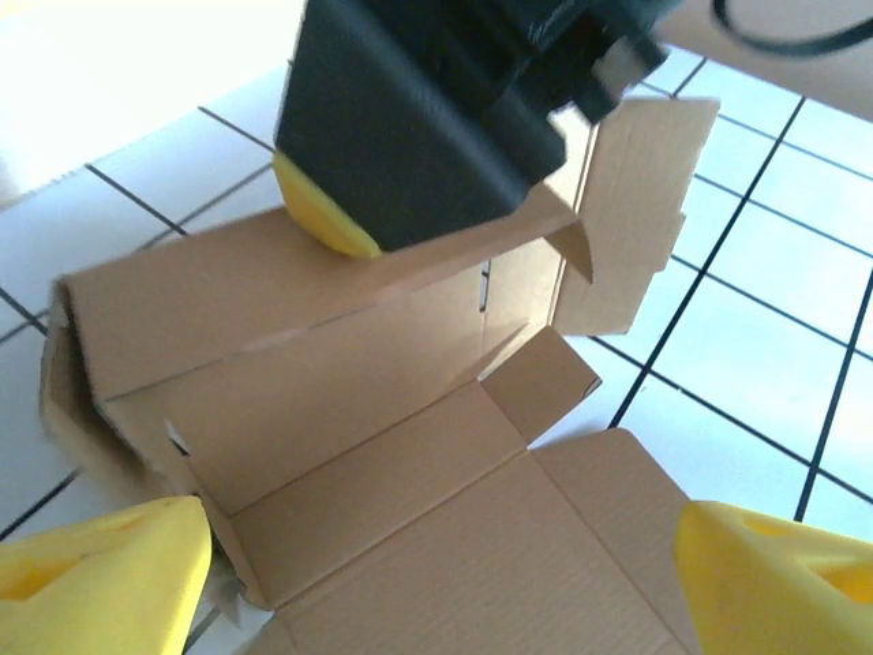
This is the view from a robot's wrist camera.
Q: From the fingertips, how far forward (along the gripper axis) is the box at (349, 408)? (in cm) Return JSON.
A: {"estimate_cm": 14.1}
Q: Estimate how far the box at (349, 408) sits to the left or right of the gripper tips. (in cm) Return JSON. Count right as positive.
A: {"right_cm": -4.2}
